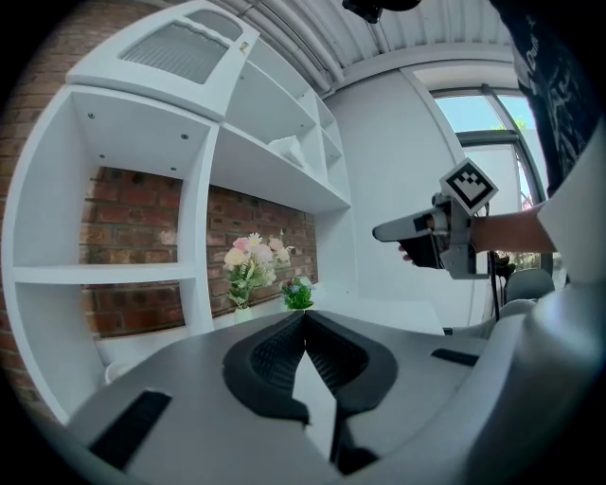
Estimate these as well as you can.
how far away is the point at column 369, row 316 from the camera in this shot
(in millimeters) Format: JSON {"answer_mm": 491}
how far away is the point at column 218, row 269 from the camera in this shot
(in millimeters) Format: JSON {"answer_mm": 464}
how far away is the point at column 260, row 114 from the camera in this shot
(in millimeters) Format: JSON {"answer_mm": 443}
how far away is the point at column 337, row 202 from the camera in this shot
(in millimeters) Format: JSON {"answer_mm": 671}
